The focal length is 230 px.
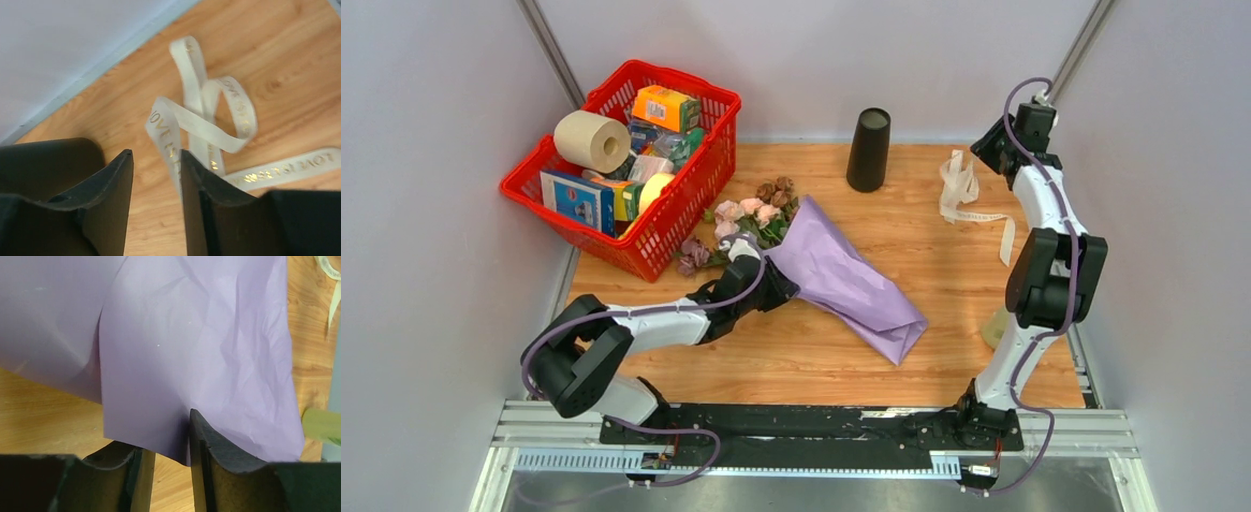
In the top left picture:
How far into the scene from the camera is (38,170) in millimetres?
276

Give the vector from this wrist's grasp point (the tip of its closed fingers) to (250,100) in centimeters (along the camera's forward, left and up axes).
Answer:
(13.7, -11.3, 5.0)

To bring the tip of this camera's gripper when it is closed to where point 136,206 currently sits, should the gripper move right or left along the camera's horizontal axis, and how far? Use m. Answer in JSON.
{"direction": "left", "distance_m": 0.038}

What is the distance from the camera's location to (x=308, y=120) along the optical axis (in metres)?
0.260

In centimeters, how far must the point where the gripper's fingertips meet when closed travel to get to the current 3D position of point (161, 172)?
19.3

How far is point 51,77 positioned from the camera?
37.5cm

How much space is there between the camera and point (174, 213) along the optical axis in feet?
1.067

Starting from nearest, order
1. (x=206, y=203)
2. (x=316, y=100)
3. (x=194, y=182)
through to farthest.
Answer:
(x=206, y=203)
(x=194, y=182)
(x=316, y=100)

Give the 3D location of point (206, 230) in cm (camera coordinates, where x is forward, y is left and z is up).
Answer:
(6.7, -1.0, -3.0)

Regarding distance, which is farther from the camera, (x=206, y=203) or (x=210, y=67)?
(x=210, y=67)

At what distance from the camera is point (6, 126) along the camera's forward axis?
0.458m

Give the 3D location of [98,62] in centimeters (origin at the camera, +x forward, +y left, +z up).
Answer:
(39.1, 12.7, 11.4)

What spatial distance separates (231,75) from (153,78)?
115 millimetres

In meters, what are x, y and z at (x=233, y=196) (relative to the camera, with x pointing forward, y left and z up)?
(0.074, -0.020, -0.022)

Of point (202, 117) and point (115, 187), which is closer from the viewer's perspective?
point (115, 187)

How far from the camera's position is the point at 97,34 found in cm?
33.1

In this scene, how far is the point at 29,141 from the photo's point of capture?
468 mm

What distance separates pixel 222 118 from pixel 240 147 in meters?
0.044

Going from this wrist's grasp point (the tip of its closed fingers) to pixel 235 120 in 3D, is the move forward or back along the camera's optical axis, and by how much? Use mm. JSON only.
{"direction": "forward", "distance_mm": 141}

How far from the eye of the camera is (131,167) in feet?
0.459

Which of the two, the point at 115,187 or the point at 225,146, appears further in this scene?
the point at 225,146

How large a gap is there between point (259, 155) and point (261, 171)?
2.0 cm

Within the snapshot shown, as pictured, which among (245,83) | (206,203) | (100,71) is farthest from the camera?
(100,71)

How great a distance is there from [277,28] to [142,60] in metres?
0.188

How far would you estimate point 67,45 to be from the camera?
0.324 m

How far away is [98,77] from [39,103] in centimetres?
14.1

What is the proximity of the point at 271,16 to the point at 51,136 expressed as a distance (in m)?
0.420
